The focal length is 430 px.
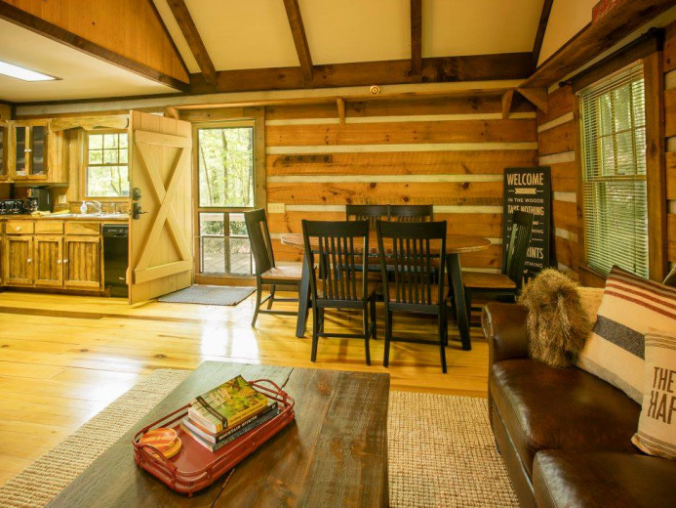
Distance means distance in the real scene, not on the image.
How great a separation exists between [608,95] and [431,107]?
1981mm

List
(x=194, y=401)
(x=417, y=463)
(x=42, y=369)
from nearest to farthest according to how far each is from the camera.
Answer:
(x=194, y=401), (x=417, y=463), (x=42, y=369)

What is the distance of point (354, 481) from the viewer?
1.16 meters

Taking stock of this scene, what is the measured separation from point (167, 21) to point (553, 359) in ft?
16.8

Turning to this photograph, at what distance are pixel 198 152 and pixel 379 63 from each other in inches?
98.6

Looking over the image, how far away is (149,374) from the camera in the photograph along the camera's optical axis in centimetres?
289

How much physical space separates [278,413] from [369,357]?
67.5 inches

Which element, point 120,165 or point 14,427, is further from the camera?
point 120,165

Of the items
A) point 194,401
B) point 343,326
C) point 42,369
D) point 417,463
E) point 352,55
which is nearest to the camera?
point 194,401

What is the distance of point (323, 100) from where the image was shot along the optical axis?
4.88 meters

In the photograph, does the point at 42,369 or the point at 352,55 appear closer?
the point at 42,369

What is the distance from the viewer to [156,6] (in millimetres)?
4651

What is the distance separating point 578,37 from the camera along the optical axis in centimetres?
296

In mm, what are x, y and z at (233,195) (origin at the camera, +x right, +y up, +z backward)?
(-1341, 743, -5501)

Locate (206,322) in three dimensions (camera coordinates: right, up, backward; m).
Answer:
(-1.25, -0.65, -4.07)

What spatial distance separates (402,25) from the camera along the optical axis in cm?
449

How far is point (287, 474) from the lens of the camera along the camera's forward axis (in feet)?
3.90

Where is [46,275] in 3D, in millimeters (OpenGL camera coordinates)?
(-3515, -253, -5096)

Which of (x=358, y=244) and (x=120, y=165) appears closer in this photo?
(x=358, y=244)

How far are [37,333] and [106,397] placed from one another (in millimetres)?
1694

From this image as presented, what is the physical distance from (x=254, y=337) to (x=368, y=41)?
10.9 ft

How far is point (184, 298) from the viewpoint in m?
4.94

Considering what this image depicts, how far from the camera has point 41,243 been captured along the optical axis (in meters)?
5.08
